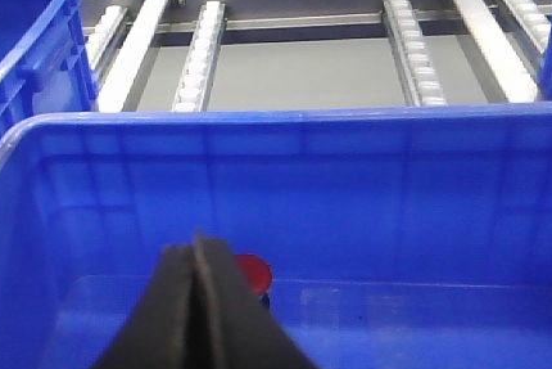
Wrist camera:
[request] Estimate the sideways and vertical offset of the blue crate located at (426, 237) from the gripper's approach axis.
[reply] Shift 17.8 centimetres right and 17.5 centimetres down.
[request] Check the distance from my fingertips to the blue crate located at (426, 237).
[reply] My estimate: 39.4 centimetres.
